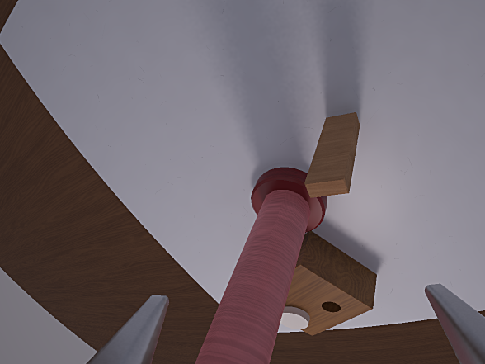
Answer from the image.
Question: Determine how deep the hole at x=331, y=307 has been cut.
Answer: 0.013 meters

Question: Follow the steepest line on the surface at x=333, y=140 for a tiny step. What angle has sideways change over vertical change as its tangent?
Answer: 0°

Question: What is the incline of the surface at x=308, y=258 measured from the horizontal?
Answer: 90°

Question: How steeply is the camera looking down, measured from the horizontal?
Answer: 46°

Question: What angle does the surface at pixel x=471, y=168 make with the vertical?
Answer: 90°

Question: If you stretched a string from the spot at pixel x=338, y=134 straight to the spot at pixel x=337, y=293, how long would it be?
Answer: 0.218 meters

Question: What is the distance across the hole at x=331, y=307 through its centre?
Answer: 0.026 meters

